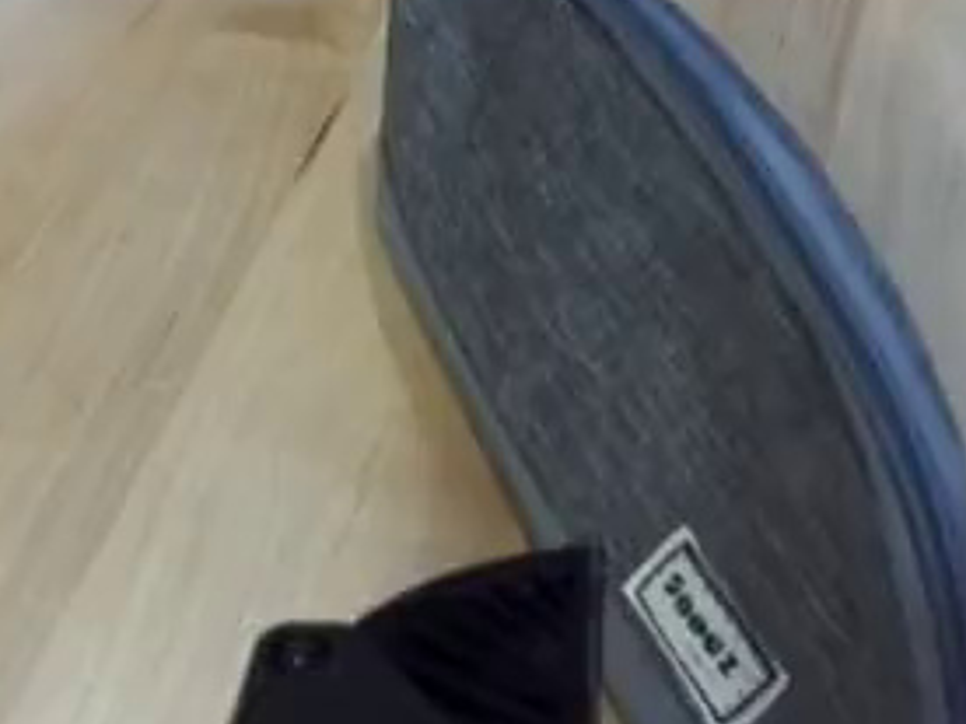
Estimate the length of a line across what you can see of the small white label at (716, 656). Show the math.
Actual size ≈ 3.7 cm
Edges: (650, 556), (758, 720)
Size in the image = √((758 − 650)² + (720 − 556)²) = 196 px
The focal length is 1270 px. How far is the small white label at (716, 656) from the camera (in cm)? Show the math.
Depth = focal length × actual size ÷ size in the image = 1270 × 3.7 ÷ 196 = 24.0 cm
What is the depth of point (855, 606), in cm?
21.4
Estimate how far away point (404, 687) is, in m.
0.15
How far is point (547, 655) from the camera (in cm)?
16.0
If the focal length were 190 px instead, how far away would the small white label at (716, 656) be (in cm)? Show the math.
Depth = focal length × actual size ÷ size in the image = 190 × 3.7 ÷ 196 = 3.6 cm
